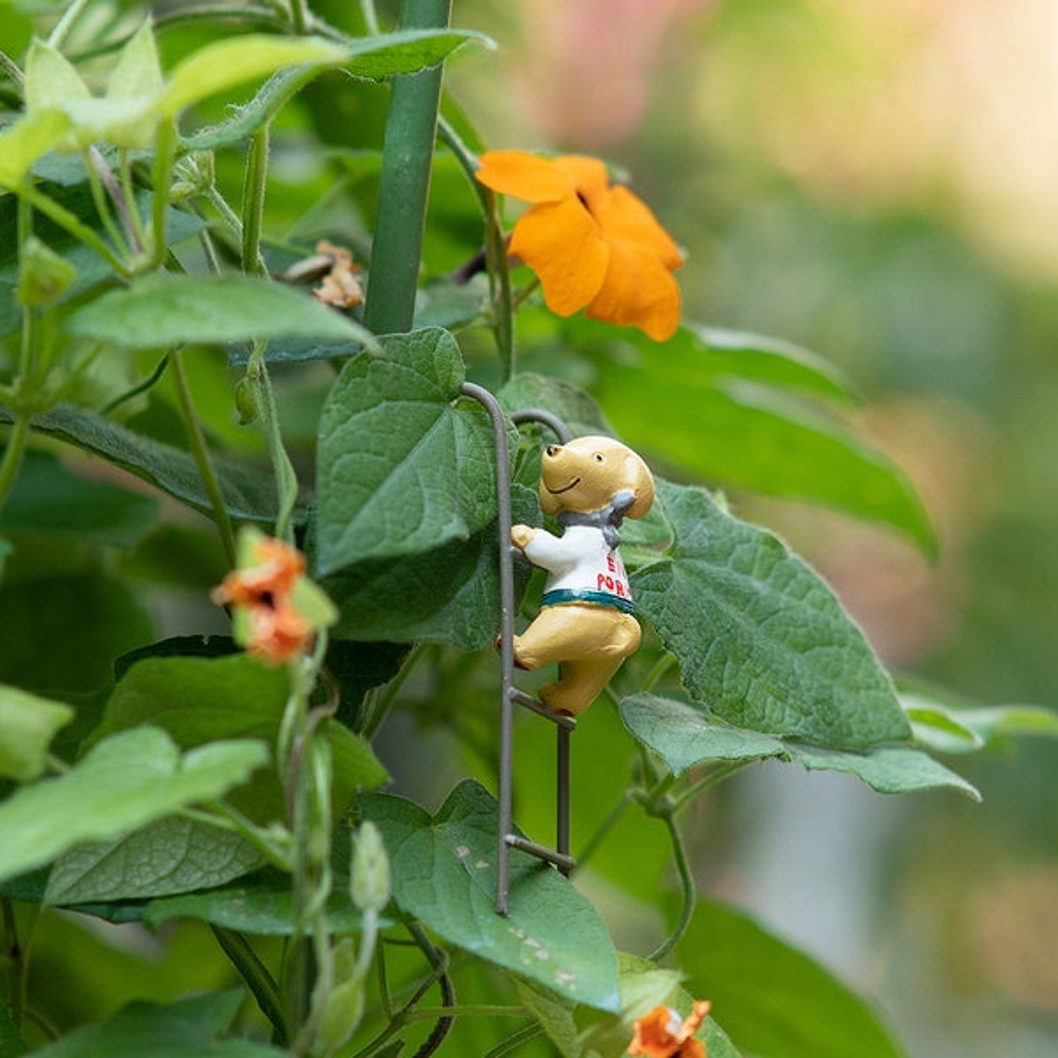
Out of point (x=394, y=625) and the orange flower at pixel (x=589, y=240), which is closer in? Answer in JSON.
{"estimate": "point (x=394, y=625)"}
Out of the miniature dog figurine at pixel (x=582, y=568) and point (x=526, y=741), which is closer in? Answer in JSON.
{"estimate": "miniature dog figurine at pixel (x=582, y=568)"}
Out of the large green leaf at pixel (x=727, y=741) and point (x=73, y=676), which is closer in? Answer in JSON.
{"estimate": "large green leaf at pixel (x=727, y=741)"}
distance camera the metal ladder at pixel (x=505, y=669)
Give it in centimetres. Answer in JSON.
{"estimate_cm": 32.0}
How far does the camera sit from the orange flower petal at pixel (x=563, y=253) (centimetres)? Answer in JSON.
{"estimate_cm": 36.4}
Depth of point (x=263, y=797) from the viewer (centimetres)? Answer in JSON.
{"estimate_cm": 31.8}
